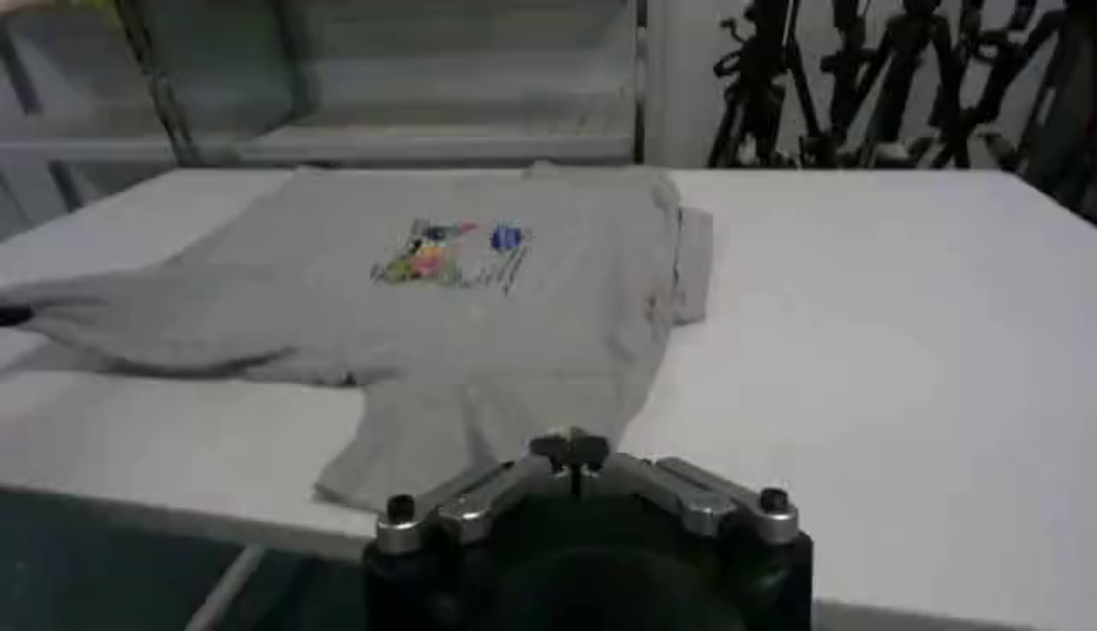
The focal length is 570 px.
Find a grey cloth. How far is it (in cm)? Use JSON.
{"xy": [485, 294], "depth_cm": 50.7}
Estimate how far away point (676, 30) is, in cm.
142.8
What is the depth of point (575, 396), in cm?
38.0
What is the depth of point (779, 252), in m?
0.540
